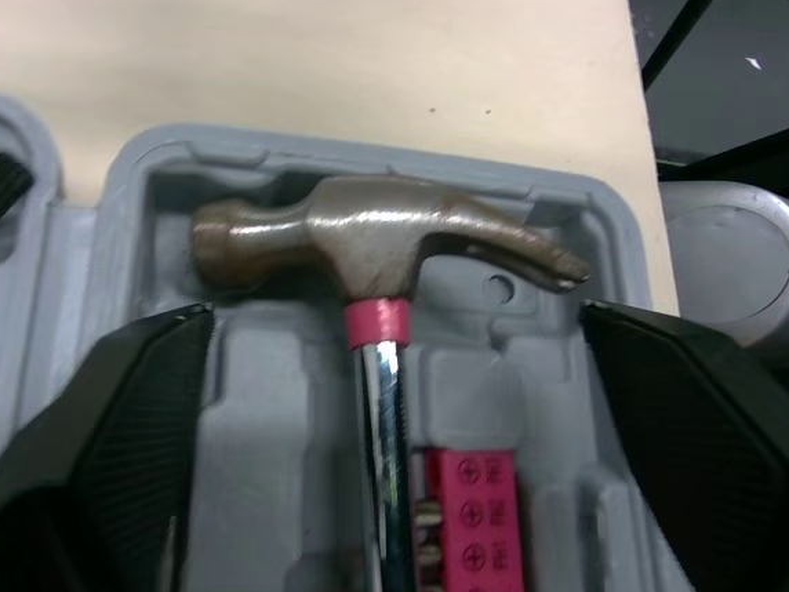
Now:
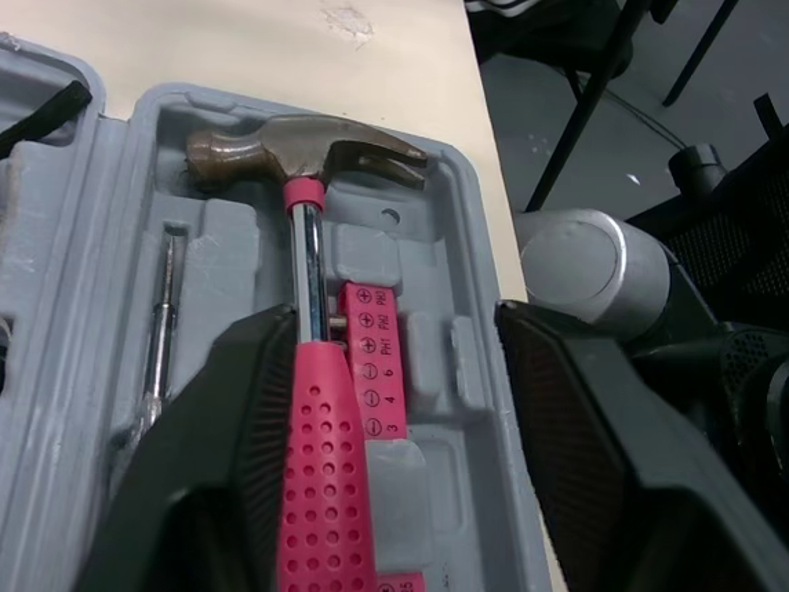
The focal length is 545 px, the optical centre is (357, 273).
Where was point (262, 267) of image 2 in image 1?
[314, 436]
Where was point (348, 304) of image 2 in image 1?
[444, 488]
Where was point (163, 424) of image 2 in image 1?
on the gripper
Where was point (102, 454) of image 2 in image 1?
out of view
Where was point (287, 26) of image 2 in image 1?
out of view
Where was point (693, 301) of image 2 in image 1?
out of view
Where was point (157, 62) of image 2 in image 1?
[149, 67]
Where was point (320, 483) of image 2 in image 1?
out of view
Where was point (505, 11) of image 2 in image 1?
out of view
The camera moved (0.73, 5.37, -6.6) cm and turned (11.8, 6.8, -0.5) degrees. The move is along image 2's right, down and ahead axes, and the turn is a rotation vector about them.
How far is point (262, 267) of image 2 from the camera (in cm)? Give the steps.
Match in image 1: (314, 436)
Lens distortion: small
Corrected for the turn = (314, 436) rotated by (-11.8, -6.8, 0.5) degrees = (239, 572)
Shift in y = 572 - 267 = 305 px
Pixels from centre = 572 - 273 = 299 px
Depth = (focal length · move down - pixels from centre · move ahead) / shift = (545 · 5.37 - 299 · (-6.6)) / 305 = (2926.65 - (-1973.4)) / 305 = 4900.05 / 305 = 16.1 cm
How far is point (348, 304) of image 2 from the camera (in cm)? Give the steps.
Match in image 1: (444, 488)
Lens distortion: small
Corrected for the turn = (444, 488) rotated by (-11.8, -6.8, 0.5) degrees = (382, 628)
Shift in y = 628 - 304 = 324 px
Pixels from centre = 628 - 273 = 355 px
Depth = (focal length · move down - pixels from centre · move ahead) / shift = (545 · 5.37 - 355 · (-6.6)) / 324 = (2926.65 - (-2343)) / 324 = 5269.65 / 324 = 16.3 cm
